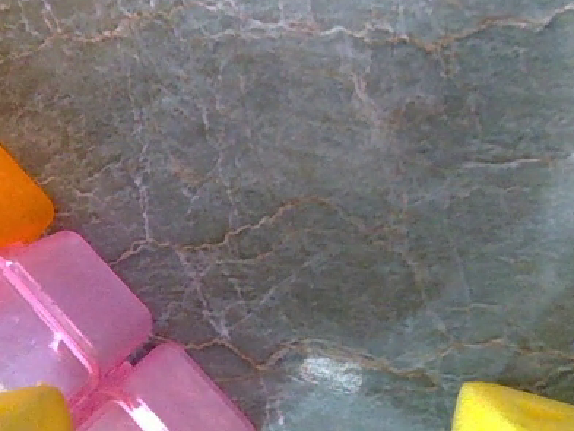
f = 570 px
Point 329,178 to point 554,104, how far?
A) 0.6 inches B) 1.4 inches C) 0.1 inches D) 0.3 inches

B)

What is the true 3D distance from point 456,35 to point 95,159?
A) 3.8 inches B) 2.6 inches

B)

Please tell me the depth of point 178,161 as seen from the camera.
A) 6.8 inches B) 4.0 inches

B)

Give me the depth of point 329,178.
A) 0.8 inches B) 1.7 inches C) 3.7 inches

C)

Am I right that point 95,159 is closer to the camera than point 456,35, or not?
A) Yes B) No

B)

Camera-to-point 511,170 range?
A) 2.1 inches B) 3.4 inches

B)

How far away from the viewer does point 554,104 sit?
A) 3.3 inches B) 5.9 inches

A)

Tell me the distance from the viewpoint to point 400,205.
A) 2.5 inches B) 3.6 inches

B)

